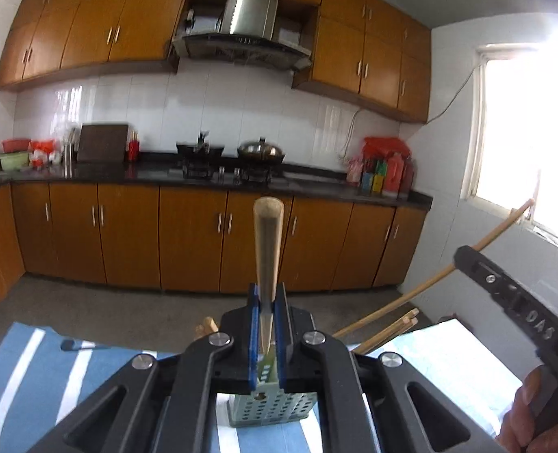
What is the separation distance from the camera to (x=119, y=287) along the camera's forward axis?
143.1cm

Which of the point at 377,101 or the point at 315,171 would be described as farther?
the point at 315,171

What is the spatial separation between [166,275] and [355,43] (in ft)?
6.764

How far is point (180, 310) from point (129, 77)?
175.0cm

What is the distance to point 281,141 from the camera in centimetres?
189.5

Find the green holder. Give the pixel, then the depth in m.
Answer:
[271, 409], 0.285 m

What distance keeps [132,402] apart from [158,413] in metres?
0.013

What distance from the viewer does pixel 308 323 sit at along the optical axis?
9.1cm

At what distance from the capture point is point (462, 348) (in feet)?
1.674

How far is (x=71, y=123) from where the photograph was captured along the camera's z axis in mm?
1348

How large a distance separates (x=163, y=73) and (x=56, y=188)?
43.76 inches

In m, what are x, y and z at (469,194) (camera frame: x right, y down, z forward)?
(1.445, -0.244, 1.472)

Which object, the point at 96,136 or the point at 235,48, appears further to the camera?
the point at 96,136

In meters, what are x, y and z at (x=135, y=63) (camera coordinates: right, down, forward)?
(-0.896, -1.054, 1.148)

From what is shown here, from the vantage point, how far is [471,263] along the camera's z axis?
5.65 inches

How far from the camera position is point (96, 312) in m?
1.150

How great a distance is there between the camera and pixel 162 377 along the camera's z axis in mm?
62

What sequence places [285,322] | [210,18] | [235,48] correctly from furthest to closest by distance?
[210,18] → [235,48] → [285,322]
